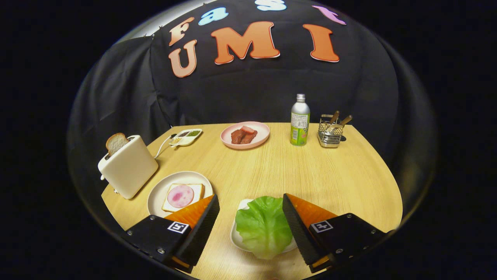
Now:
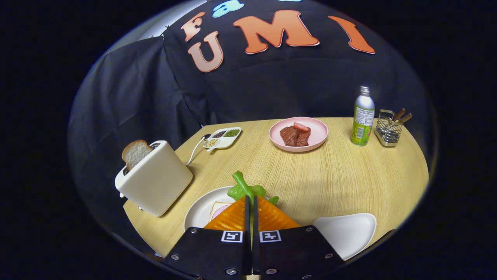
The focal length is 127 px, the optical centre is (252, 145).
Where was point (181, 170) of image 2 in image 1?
[149, 161]
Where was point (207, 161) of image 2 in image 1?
[171, 155]
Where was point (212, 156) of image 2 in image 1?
[175, 151]
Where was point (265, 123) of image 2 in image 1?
[223, 126]
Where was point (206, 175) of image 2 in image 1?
[168, 166]
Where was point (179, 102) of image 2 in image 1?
[153, 103]
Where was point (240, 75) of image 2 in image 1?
[208, 82]
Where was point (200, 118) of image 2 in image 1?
[170, 119]
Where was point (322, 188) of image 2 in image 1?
[252, 177]
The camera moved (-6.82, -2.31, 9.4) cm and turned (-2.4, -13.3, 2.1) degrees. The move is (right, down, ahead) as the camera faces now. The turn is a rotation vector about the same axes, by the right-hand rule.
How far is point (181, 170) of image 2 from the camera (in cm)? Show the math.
Match in image 1: (149, 161)
Lens distortion: too large to triangulate
Estimated depth: about 32.6 cm
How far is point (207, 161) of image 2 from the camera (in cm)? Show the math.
Match in image 1: (171, 155)
Lens distortion: too large to triangulate
Estimated depth: about 44.9 cm
